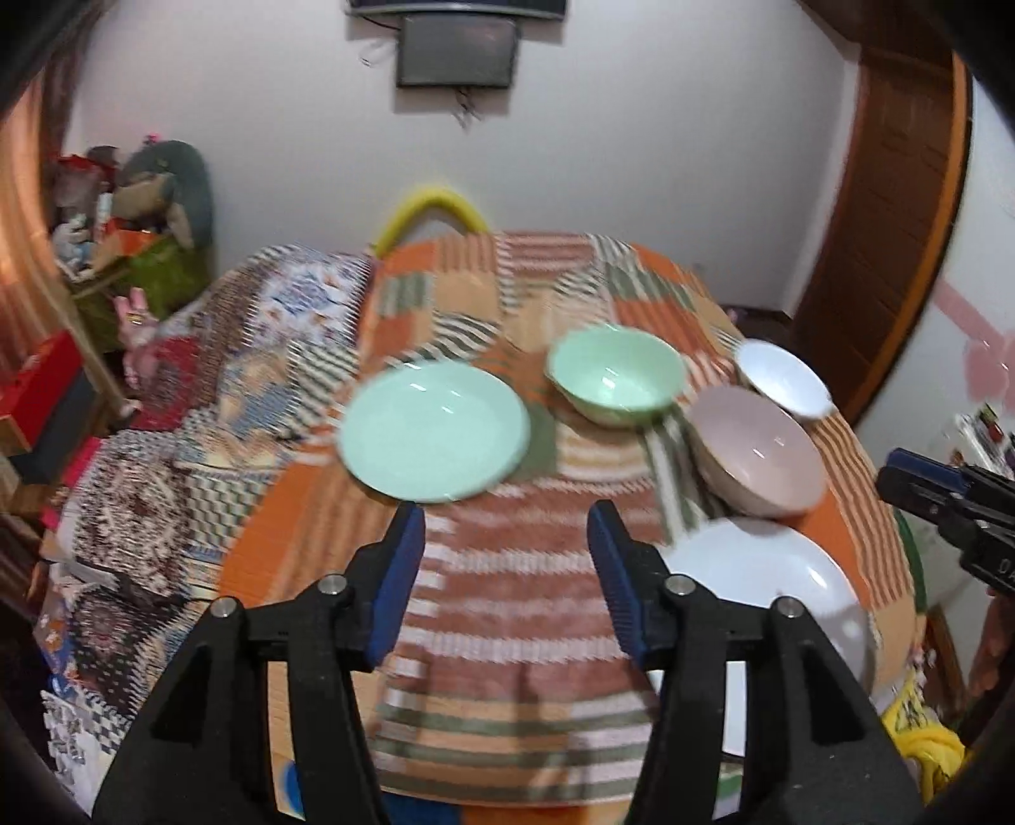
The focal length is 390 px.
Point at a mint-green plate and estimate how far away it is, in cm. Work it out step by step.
Location: (428, 433)
Endpoints: (338, 440), (529, 424)
Size in pixels = √((529 - 338)² + (440 - 424)²) = 192 px
Real size ≈ 18.4 cm
Depth = focal length · real size / size in pixels = 390 · 18.4 / 192 = 37.4 cm
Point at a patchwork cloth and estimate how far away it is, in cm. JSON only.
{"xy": [509, 694], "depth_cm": 20.1}
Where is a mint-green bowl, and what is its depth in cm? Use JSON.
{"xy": [622, 376], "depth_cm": 43.6}
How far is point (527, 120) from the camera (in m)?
1.121
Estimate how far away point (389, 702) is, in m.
0.190
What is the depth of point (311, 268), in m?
0.623
